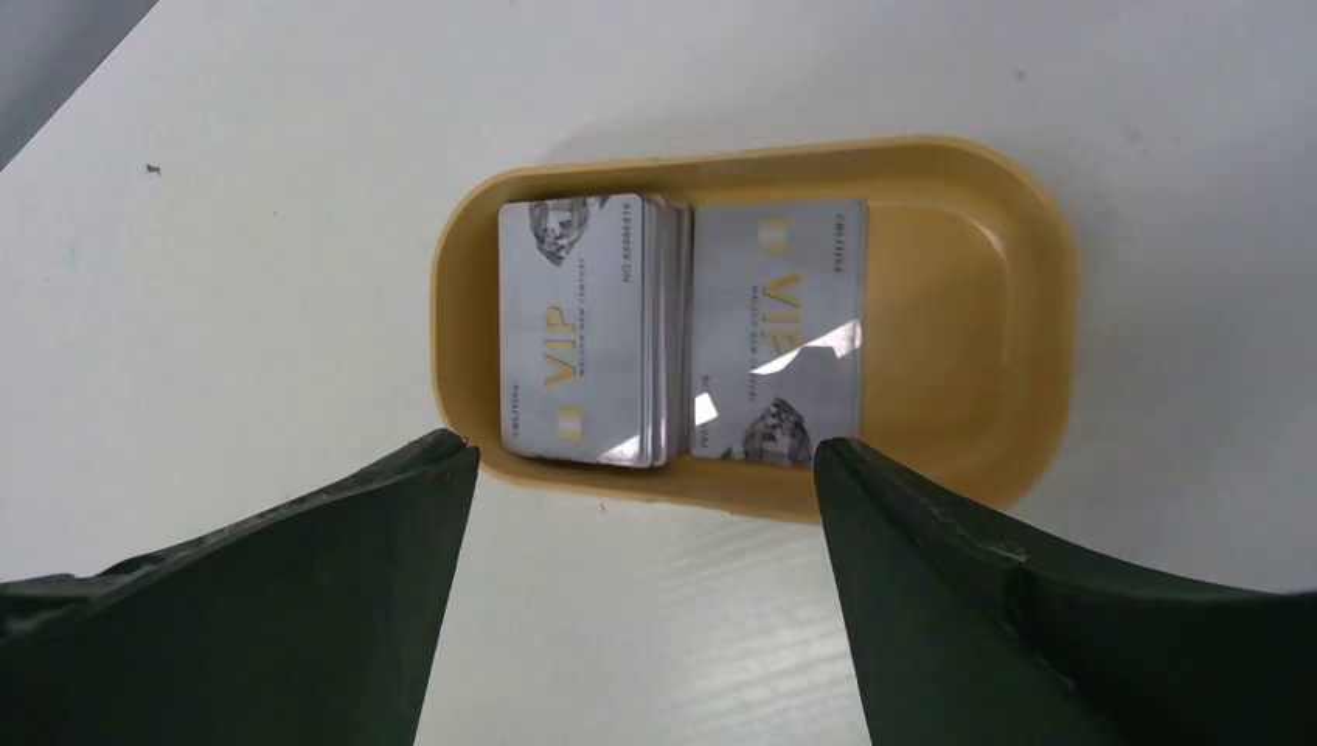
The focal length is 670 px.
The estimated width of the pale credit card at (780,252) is 5.5 cm.
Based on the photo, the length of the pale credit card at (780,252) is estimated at 8.6 cm.
